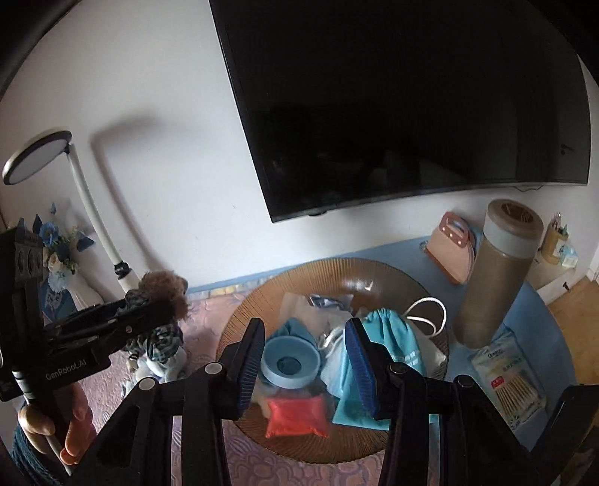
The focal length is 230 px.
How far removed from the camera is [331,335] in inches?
10.39

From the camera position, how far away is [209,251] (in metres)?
0.461

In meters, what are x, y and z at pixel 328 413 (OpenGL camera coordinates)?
(0.030, -0.166, -0.217)

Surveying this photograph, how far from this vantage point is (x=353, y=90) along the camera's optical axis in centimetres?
21.2

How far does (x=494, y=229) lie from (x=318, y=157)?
0.716ft

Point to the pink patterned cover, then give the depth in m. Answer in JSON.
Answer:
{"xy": [210, 322], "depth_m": 0.400}

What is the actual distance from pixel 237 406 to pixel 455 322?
34.1 cm

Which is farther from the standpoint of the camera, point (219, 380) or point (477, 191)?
point (477, 191)

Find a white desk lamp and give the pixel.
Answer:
[37,157]

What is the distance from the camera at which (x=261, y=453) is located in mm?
209

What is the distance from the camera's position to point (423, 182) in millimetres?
290

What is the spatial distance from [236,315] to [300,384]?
133 mm

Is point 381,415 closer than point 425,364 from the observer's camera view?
Yes

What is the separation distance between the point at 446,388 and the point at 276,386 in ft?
0.712

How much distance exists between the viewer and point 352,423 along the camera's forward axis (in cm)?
15.6

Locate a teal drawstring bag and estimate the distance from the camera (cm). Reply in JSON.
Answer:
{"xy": [393, 340], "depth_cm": 21.4}

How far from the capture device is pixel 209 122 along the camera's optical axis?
0.306m

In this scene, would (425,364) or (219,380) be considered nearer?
(219,380)

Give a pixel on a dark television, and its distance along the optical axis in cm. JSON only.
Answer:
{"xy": [393, 97], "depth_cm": 21.6}

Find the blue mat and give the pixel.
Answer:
(539,322)

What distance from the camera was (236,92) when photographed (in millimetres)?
206

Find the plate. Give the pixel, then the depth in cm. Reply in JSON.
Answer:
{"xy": [247, 310], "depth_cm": 32.2}

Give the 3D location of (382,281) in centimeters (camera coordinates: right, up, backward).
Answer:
(11.5, -2.5, -31.5)
